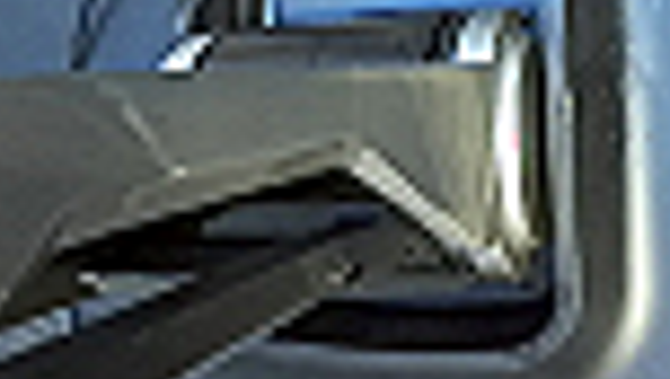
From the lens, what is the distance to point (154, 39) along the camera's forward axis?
492 millimetres

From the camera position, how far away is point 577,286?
1.195 ft

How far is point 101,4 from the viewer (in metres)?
0.511

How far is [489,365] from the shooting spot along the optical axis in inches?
15.60

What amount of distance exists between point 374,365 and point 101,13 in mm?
280

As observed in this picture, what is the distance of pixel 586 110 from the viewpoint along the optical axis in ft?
1.177

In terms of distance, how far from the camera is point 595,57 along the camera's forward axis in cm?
35.5

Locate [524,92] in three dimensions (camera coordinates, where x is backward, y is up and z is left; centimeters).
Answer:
(-32.4, 4.2, -8.2)

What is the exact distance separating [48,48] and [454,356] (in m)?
0.335

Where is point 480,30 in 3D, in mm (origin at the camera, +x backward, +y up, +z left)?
(-318, 67, -62)

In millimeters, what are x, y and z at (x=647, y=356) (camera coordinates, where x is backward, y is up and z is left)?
(-362, -82, -152)

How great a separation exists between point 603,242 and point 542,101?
2.91 inches

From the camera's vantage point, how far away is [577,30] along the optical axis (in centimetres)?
35.8

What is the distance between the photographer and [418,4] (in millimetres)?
421

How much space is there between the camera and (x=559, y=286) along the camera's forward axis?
36.8cm
